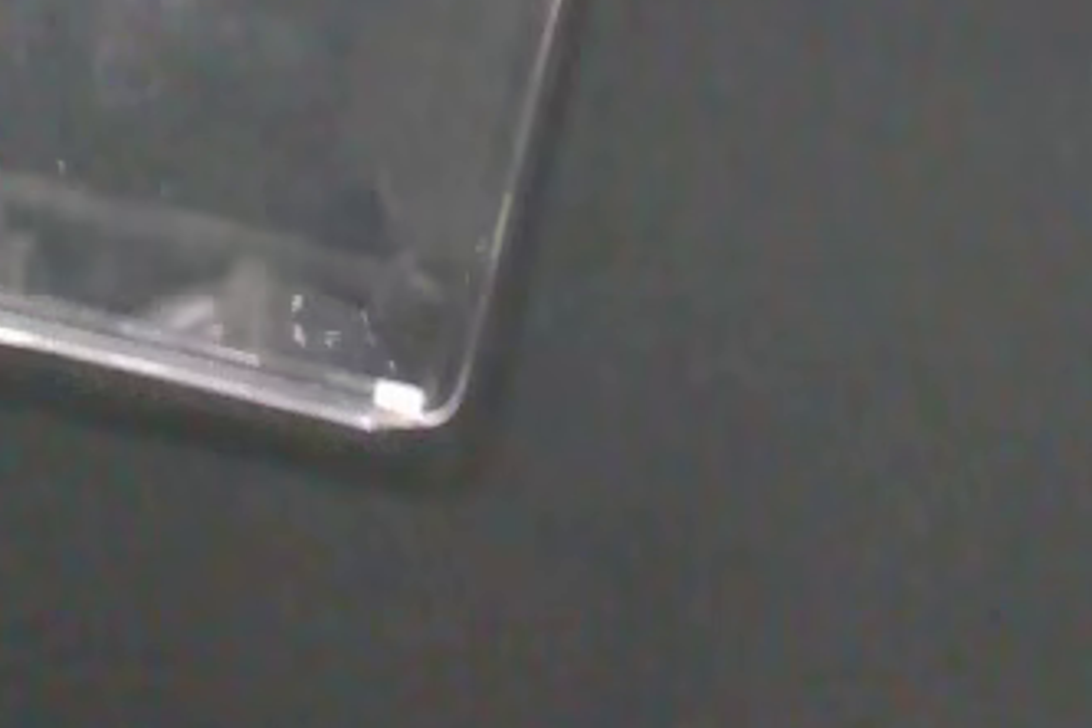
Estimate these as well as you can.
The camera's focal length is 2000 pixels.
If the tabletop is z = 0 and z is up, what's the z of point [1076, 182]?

0.0 cm

